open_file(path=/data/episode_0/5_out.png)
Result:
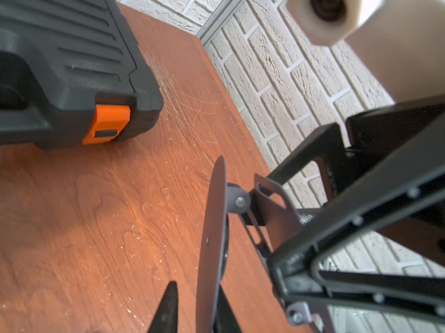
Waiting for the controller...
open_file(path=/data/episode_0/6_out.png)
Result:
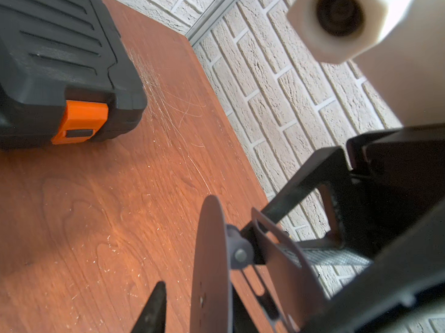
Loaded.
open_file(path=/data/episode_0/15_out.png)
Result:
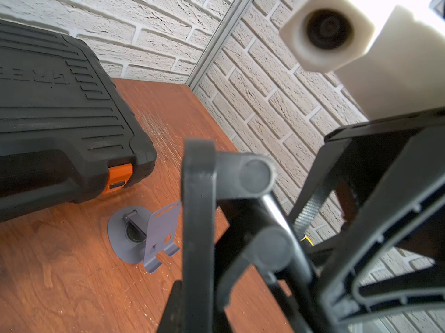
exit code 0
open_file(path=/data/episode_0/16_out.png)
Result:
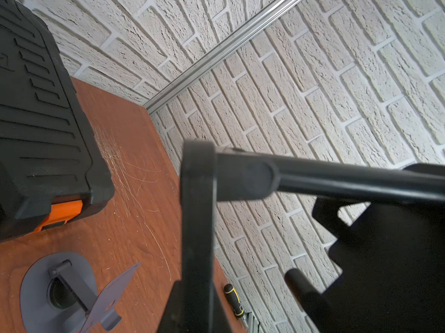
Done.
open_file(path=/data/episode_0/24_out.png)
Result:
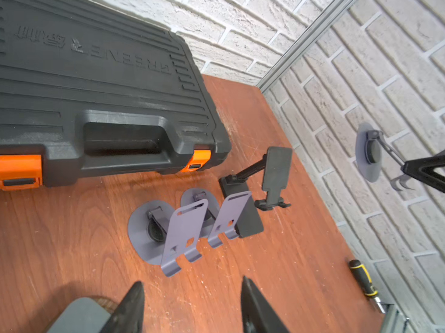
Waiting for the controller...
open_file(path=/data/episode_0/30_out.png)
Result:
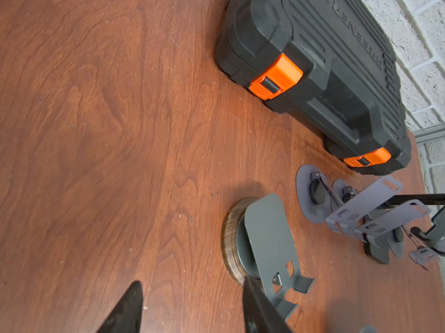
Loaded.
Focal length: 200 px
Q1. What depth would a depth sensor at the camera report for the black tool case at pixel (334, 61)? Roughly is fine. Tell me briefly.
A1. Roughly 29 cm from the viewpoint.

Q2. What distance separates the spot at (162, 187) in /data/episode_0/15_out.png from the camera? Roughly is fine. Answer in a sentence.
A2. It's roughly 38 cm from the lens.

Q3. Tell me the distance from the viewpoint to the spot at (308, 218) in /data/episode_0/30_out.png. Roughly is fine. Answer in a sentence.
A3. It's 31 cm away.

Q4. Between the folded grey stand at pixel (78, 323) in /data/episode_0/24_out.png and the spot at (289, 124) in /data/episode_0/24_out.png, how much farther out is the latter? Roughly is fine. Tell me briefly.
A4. 59 cm farther.

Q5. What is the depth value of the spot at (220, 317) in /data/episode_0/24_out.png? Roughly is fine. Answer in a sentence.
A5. I'd say 29 cm.

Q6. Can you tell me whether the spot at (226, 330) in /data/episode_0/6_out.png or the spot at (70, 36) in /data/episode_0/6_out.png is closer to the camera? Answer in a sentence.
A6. The spot at (226, 330) in /data/episode_0/6_out.png is in front.

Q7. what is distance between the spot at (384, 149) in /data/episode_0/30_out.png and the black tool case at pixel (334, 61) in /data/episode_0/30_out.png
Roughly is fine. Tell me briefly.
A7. About 16 cm, straight-line.

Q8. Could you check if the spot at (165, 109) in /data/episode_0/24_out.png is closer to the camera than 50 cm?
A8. yes

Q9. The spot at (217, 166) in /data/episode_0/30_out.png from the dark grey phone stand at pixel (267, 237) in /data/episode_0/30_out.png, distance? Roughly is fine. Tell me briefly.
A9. Roughly 9 cm.

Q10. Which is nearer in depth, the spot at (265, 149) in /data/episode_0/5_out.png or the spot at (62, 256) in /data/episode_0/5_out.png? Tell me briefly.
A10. Looks like the spot at (62, 256) in /data/episode_0/5_out.png.

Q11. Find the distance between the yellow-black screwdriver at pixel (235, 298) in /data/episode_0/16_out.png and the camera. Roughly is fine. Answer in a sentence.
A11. The yellow-black screwdriver at pixel (235, 298) in /data/episode_0/16_out.png sits about 55 cm away.

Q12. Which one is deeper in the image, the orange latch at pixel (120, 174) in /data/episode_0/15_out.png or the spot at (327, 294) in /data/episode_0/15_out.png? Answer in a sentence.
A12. The orange latch at pixel (120, 174) in /data/episode_0/15_out.png is further away.

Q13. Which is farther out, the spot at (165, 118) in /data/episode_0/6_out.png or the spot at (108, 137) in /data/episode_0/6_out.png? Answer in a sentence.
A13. I'd go with the spot at (165, 118) in /data/episode_0/6_out.png.

